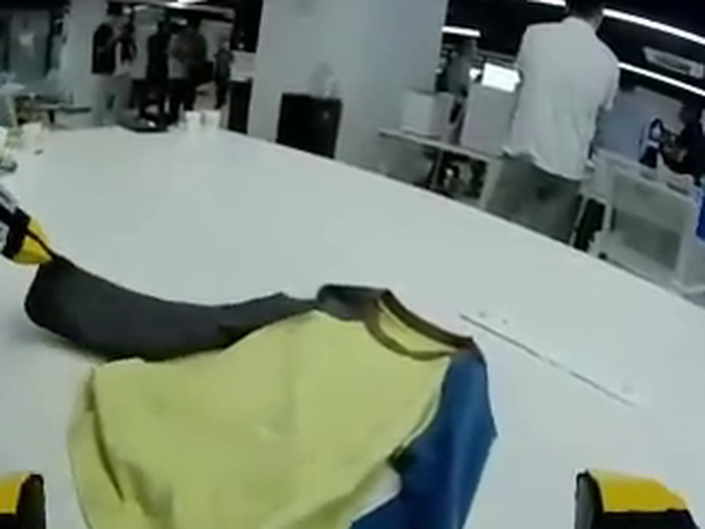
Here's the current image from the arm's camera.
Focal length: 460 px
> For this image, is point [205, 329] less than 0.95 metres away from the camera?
Yes
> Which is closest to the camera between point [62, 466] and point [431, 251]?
Point [62, 466]
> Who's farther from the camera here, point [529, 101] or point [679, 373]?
Point [529, 101]
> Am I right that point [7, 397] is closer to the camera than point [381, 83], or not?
Yes
